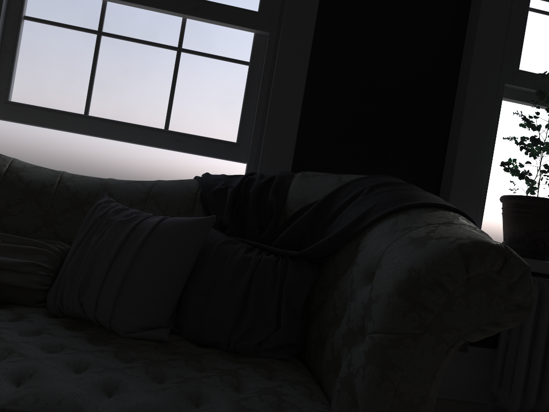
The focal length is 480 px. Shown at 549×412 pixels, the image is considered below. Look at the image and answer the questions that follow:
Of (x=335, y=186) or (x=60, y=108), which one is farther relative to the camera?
(x=60, y=108)

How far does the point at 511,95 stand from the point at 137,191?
7.38 ft

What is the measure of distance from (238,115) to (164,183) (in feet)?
2.50

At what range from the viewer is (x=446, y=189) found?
278 centimetres

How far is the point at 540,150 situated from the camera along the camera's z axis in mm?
2677

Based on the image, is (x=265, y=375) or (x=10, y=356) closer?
(x=10, y=356)

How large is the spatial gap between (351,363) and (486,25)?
91.7 inches

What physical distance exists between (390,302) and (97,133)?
1973 mm

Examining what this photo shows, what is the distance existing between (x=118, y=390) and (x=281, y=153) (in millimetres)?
1678

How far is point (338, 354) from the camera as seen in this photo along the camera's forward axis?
139 centimetres

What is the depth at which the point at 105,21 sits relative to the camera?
8.41ft

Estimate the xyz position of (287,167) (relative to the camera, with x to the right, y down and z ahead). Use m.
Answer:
(0.07, -0.26, 2.60)

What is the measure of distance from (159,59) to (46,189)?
103 cm

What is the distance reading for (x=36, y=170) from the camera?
2.03 metres

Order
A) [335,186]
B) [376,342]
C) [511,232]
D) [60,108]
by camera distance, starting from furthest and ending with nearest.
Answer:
1. [511,232]
2. [60,108]
3. [335,186]
4. [376,342]

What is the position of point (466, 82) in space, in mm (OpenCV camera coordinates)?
(1110, -768, 2753)

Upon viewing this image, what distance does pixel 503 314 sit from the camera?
1113mm

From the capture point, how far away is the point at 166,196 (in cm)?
202

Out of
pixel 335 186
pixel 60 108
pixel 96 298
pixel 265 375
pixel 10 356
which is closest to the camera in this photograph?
pixel 10 356

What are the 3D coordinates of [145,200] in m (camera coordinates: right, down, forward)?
(-0.54, -0.06, 2.00)

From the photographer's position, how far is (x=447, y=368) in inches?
113

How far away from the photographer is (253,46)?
8.69ft
